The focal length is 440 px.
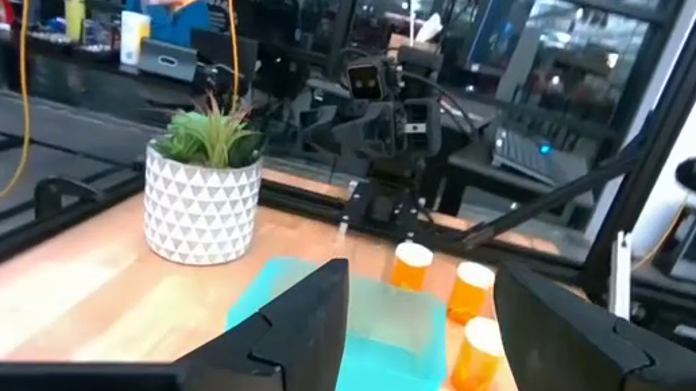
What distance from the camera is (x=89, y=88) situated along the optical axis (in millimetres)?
3642

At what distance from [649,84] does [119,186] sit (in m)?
3.288

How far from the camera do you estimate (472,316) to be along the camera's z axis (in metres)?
0.528

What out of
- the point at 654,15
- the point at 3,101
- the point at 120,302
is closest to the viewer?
the point at 120,302

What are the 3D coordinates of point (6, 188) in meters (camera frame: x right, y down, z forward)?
(-1.768, -0.037, 2.407)

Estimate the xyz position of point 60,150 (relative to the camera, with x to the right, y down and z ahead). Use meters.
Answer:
(-1.871, -0.293, 3.004)

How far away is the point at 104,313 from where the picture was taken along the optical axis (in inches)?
17.13

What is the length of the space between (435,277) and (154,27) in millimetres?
2265

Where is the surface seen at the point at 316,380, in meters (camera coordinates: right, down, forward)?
(-0.005, 0.032, 0.075)

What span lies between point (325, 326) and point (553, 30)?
10.968 feet

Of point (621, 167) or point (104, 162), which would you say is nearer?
point (621, 167)

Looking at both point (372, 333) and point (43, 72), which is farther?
point (43, 72)

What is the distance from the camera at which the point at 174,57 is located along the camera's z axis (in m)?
1.989

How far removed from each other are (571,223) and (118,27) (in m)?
2.152

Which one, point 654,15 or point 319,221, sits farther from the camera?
point 654,15

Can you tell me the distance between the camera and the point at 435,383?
0.339 meters

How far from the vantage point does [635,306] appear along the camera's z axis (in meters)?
0.682

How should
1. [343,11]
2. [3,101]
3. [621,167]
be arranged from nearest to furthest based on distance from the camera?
[621,167] < [343,11] < [3,101]

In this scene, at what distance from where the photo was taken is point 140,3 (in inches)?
97.34

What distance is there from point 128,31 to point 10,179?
1.167 m

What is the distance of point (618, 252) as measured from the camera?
2.073 feet

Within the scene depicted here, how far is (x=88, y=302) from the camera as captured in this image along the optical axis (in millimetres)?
445

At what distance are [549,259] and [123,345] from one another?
63.9 centimetres
